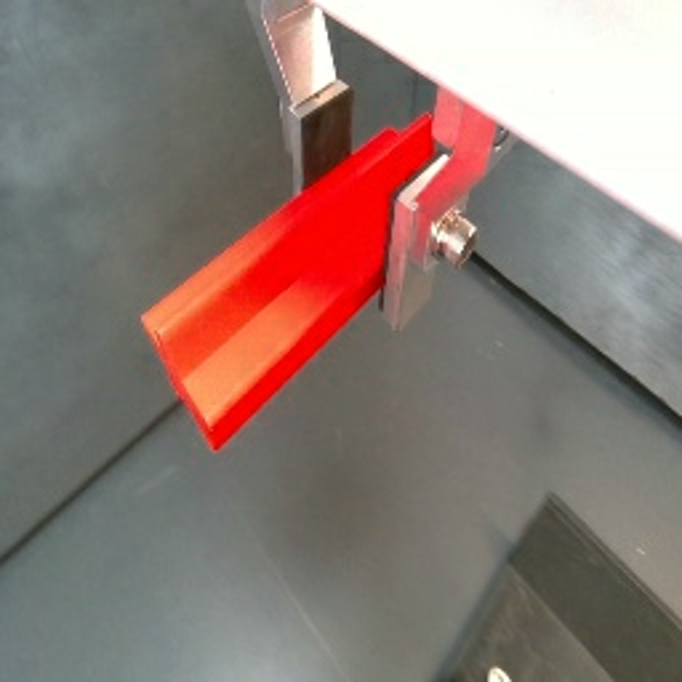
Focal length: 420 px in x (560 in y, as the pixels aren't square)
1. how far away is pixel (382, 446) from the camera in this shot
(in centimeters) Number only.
28.6
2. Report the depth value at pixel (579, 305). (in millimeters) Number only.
317
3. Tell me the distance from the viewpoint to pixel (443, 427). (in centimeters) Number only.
29.2
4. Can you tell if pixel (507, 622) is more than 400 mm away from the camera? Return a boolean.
False
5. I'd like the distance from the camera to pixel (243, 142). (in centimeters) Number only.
30.9
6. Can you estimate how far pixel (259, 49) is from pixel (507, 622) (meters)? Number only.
0.331
